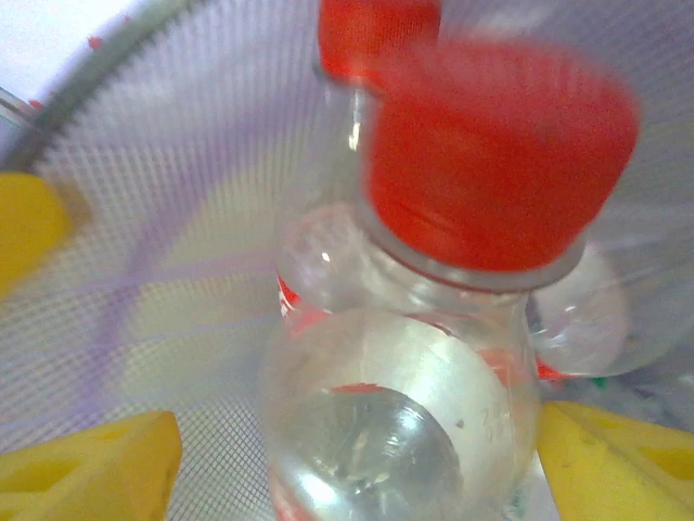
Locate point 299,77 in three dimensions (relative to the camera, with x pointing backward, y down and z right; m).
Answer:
(-0.126, -0.055, -0.015)

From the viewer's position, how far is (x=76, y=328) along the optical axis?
0.13 metres

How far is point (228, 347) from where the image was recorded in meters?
0.18

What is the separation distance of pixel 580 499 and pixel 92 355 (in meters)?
0.14

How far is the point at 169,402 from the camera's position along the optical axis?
161 mm

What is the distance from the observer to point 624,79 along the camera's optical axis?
4.46 inches

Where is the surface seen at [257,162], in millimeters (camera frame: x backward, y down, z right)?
(-146, -34, -32)

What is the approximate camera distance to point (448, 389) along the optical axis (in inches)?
3.83

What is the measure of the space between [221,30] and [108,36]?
0.091 ft

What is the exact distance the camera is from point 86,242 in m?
0.13

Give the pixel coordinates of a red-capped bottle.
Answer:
[401, 358]

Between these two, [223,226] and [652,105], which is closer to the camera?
[652,105]

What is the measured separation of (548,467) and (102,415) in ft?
0.45

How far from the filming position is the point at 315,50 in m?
0.12

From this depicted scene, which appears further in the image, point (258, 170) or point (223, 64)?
point (258, 170)

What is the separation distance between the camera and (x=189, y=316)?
16.1cm

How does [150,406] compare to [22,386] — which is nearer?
[22,386]

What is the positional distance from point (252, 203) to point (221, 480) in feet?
0.38
